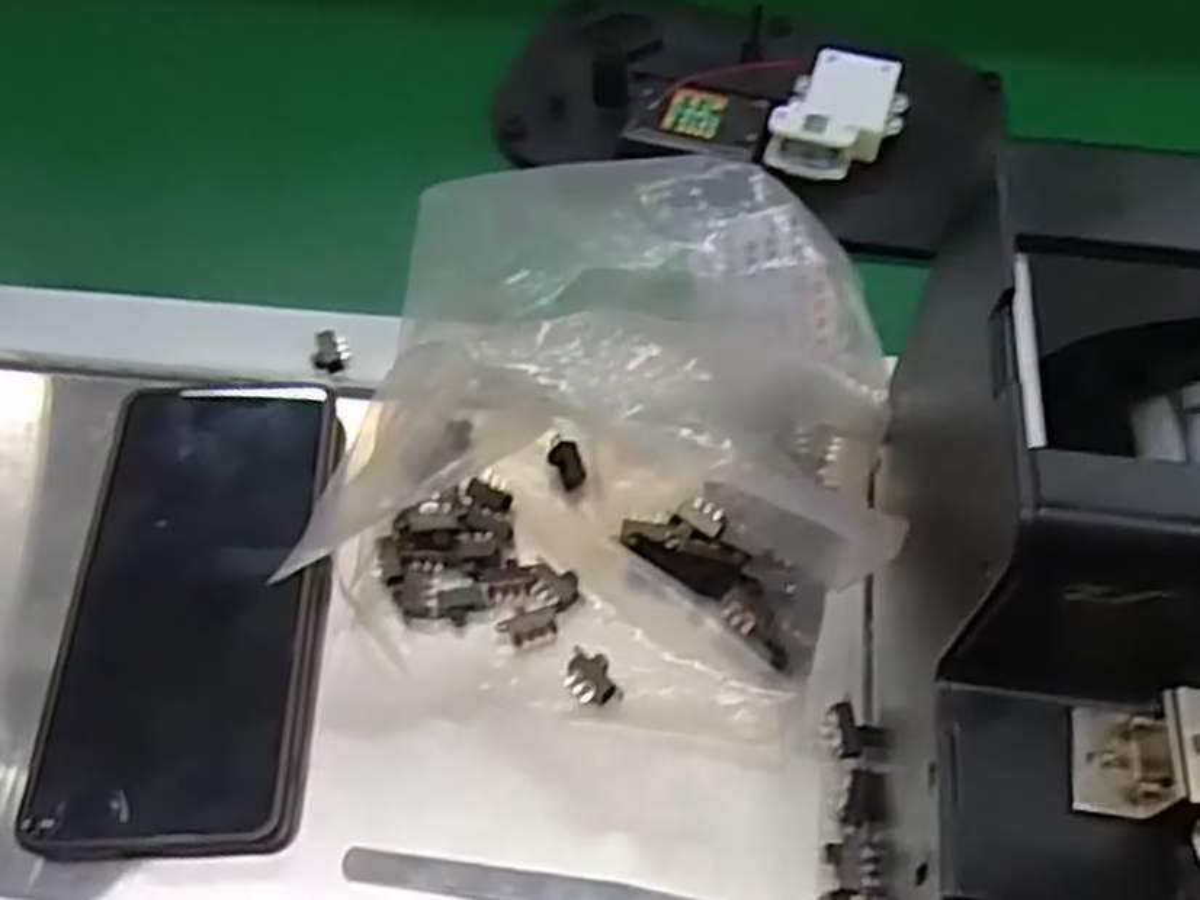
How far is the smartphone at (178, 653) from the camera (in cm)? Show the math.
Opposite edges: (213, 391), (152, 855)
Real span parallel to the image plane: about 15.5 cm
Span in pixels = sqrt((213 - 152)^2 + (855 - 391)^2) = 468 px
Focal length: about 1050 px
Depth = focal length * real span / span in pixels = 1050 * 15.5 / 468 = 34.8 cm
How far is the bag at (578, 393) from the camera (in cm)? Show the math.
Opposite edges: (295, 543), (903, 539)
Real span parallel to the image plane: about 20.0 cm
Span in pixels = sqrt((903 - 295)^2 + (543 - 539)^2) = 608 px
Depth = focal length * real span / span in pixels = 1050 * 20.0 / 608 = 34.5 cm
